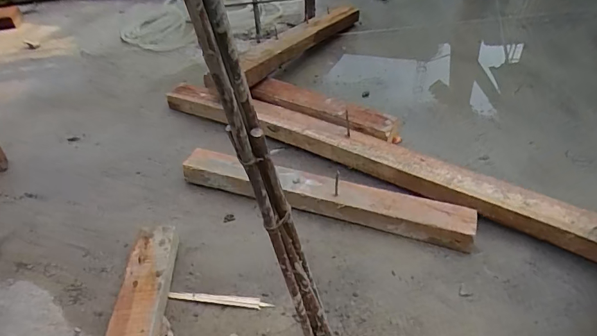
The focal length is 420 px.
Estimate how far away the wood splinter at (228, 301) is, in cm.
59.2
